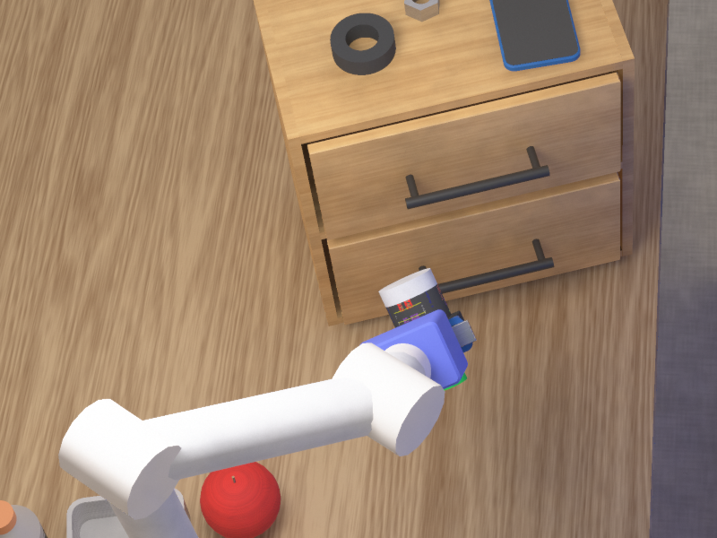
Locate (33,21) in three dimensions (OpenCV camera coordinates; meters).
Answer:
(-0.389, -0.297, 2.454)

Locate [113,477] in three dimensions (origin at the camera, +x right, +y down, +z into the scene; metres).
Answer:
(-0.176, 0.149, 1.467)

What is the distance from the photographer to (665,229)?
2.948 metres

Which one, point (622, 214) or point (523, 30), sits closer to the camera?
point (523, 30)

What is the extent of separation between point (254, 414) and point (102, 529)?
1.930 ft

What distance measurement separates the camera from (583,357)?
211.5cm

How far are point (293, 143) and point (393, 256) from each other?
0.216 meters

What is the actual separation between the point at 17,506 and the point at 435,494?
411mm

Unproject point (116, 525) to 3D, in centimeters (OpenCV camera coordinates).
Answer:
(-24.3, 25.8, 205.9)

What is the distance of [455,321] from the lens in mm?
1750

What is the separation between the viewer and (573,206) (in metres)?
2.064

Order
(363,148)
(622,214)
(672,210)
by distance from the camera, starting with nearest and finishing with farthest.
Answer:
1. (363,148)
2. (622,214)
3. (672,210)

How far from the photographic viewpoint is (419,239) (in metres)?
2.054

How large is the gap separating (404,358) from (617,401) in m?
0.511

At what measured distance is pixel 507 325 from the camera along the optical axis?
7.038 feet

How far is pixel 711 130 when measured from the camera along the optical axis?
3.038m

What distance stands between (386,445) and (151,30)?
3.274ft

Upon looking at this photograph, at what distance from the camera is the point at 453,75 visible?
192.2 centimetres

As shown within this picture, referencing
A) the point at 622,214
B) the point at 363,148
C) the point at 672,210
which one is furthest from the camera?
the point at 672,210

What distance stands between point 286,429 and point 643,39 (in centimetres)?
97.6

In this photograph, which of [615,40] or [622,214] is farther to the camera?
[622,214]

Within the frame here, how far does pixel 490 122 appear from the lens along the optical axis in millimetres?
1924

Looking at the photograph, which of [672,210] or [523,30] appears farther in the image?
[672,210]
